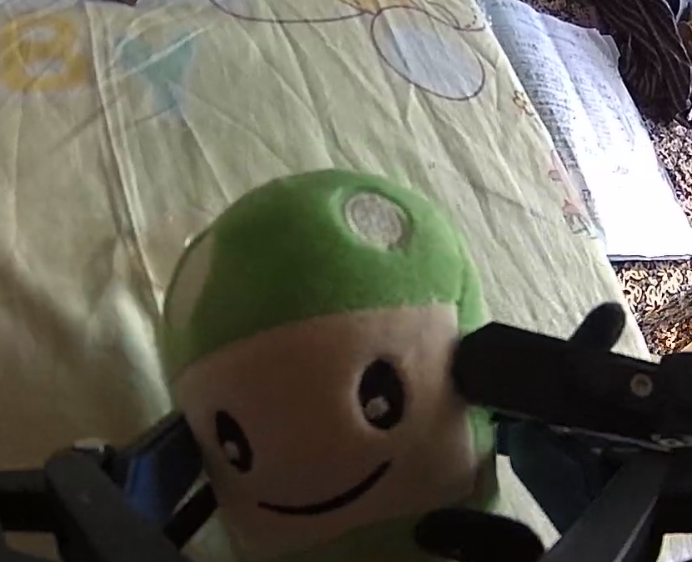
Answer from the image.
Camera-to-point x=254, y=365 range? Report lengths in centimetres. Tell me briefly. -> Point x=254, y=365 lies at roughly 10.3 centimeters from the camera.
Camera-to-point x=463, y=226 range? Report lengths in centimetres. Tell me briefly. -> Point x=463, y=226 lies at roughly 26.4 centimeters from the camera.
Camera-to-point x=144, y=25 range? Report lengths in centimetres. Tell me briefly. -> Point x=144, y=25 lies at roughly 23.4 centimeters from the camera.
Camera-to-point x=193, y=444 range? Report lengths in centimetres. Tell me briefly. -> Point x=193, y=444 lies at roughly 11.7 centimeters from the camera.
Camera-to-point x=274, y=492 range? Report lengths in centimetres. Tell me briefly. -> Point x=274, y=492 lies at roughly 10.6 centimeters from the camera.
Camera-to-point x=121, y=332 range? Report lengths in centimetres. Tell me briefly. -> Point x=121, y=332 lies at roughly 18.5 centimeters from the camera.
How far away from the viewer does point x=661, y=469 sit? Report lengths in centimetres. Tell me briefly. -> In camera coordinates, point x=661, y=469 has a depth of 8.7 centimeters.
